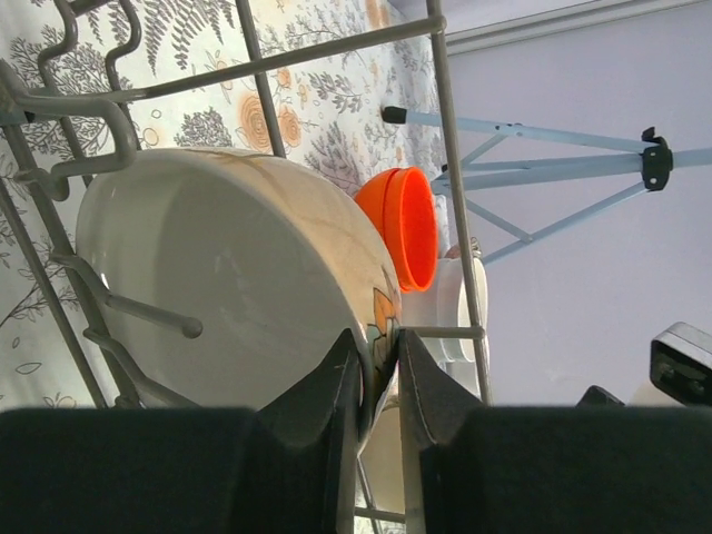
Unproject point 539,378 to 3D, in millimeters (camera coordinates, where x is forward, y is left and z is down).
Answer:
(836, -330, 201)

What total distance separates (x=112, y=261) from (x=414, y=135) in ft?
1.798

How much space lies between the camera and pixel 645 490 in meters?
0.029

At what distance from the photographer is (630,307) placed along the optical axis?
0.743m

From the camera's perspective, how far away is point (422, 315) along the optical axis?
0.498 metres

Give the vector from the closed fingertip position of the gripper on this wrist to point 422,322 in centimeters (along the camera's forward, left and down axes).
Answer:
(34.9, -6.1, 3.7)

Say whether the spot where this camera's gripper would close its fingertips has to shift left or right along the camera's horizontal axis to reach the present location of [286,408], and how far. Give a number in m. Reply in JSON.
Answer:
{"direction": "left", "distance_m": 0.020}

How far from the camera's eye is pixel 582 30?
0.718 metres

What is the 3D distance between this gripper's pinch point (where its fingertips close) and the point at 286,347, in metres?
0.050

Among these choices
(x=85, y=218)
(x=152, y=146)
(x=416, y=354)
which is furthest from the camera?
(x=152, y=146)

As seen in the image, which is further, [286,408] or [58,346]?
[58,346]

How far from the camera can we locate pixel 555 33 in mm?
733

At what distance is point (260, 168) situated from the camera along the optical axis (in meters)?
0.136

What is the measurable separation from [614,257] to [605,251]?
0.016 metres

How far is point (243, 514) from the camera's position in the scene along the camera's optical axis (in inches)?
1.48

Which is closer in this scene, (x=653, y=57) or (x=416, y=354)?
(x=416, y=354)

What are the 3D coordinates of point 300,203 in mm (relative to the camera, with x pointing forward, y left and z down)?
(135, 15, -18)

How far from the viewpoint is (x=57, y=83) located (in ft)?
0.693

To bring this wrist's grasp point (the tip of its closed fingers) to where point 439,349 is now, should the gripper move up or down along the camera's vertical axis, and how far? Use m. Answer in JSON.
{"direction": "down", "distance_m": 0.068}

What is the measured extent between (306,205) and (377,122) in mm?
431

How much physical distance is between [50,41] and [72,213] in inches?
2.83

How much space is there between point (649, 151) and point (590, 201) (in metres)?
0.215

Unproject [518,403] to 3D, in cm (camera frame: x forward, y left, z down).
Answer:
(86.4, -30.2, 25.3)

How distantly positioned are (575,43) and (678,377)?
25.07 inches

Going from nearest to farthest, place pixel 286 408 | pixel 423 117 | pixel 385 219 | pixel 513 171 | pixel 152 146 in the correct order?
1. pixel 286 408
2. pixel 152 146
3. pixel 385 219
4. pixel 423 117
5. pixel 513 171

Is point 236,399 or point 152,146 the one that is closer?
point 236,399

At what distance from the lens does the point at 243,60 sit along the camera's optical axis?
327 millimetres
